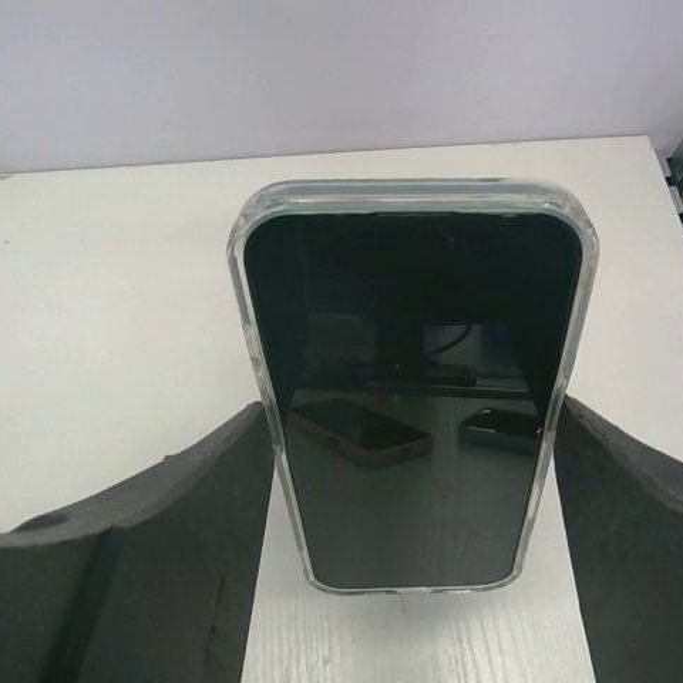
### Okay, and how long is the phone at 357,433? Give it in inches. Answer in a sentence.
Along its longest axis, the phone at 357,433 measures 1.3 in.

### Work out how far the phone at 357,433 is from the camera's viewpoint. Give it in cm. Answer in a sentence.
The camera is separated from the phone at 357,433 by 14.0 cm.

